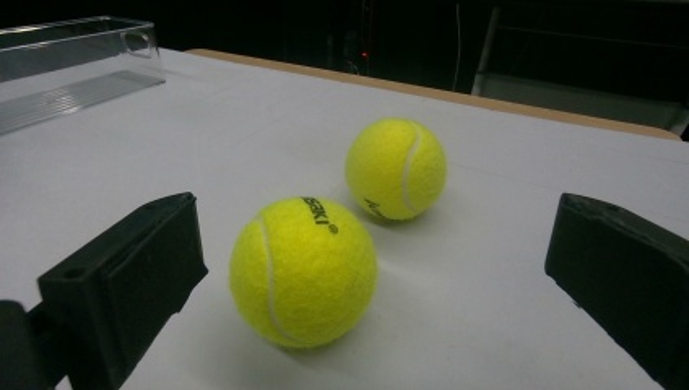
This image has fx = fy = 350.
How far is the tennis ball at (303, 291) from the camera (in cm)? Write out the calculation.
Actual span ≈ 6.1 cm
Opposite edges: (303, 199), (303, 346)
Apparent span = 346 − 199 = 147 px
Distance from the camera = focal length × actual span / apparent span = 350 × 6.1 / 147 = 14.5 cm
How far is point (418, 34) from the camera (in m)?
1.534
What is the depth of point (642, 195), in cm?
27.6
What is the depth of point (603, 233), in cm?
7.5
